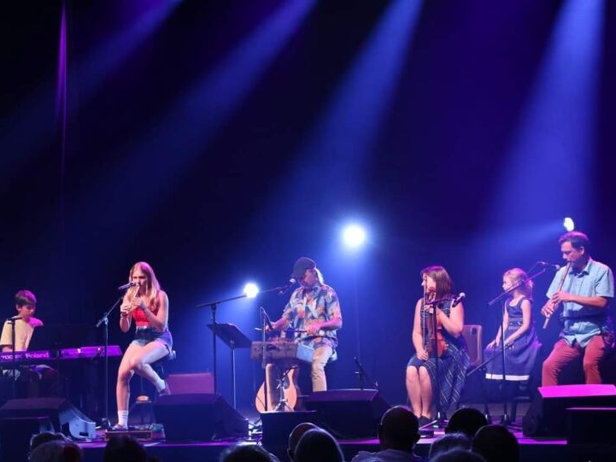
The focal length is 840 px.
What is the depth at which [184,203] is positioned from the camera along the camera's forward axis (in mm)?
13175

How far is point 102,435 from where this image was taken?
30.3 ft

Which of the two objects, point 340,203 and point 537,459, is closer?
point 537,459

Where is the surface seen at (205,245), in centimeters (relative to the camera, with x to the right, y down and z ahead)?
(-160, 23, 1315)

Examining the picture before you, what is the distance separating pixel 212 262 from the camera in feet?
43.1

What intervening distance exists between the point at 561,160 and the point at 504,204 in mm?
971

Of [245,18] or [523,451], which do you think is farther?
[245,18]

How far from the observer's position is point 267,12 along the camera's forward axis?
41.1 feet

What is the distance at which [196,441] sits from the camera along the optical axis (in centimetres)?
805

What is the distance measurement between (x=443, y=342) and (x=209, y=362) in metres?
5.57

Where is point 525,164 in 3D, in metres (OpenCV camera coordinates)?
(2.98, -0.91, 11.48)

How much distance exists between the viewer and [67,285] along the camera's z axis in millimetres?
11911

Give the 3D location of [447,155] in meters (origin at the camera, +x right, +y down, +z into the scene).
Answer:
(1.95, -1.05, 11.78)

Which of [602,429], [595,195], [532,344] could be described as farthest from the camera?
[595,195]

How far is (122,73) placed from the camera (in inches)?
515

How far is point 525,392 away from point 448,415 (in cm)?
101

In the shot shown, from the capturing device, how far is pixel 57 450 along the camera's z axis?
161 inches

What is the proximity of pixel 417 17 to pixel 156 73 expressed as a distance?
4127 millimetres

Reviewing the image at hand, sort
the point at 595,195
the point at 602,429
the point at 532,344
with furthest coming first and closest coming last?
1. the point at 595,195
2. the point at 532,344
3. the point at 602,429

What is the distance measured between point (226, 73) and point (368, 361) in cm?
491

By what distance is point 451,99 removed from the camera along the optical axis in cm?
1167

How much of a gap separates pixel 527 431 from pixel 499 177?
5.15 metres
